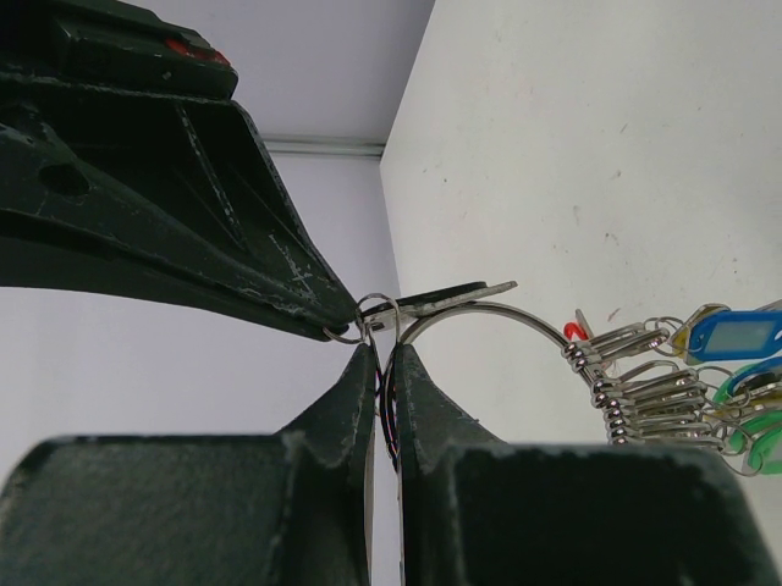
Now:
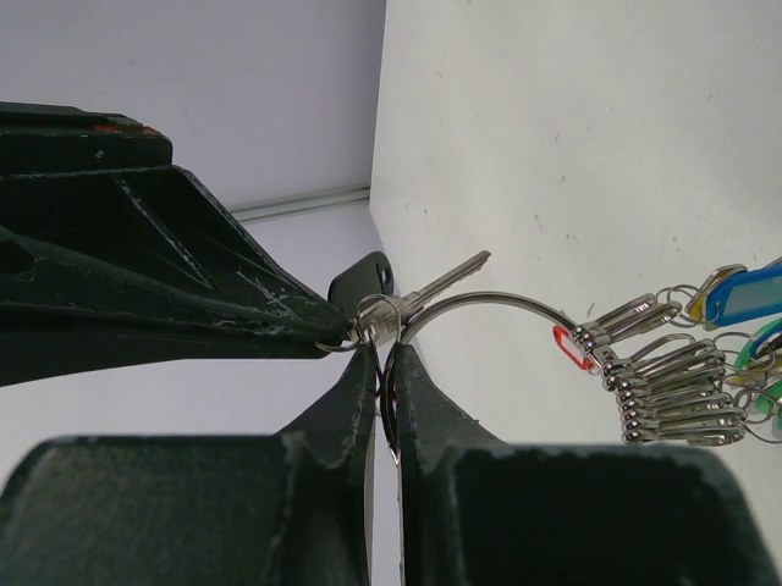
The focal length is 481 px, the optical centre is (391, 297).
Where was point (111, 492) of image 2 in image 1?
on the gripper
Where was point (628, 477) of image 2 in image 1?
on the gripper
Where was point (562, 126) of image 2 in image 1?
[633, 118]
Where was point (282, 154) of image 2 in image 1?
[303, 90]
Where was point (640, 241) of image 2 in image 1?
[694, 254]
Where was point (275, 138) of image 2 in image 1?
[299, 71]
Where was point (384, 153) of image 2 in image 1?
[410, 111]
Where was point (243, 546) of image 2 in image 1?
on the gripper
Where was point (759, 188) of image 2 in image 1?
out of view
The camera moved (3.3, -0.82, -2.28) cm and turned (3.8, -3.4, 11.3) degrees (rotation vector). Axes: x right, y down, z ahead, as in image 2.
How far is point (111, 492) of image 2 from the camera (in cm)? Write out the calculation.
Match in image 1: it moves with the camera, so can't triangulate
Depth ≈ 3.2 cm
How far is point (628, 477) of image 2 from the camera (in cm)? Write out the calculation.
Match in image 1: it moves with the camera, so can't triangulate
Depth ≈ 3.3 cm
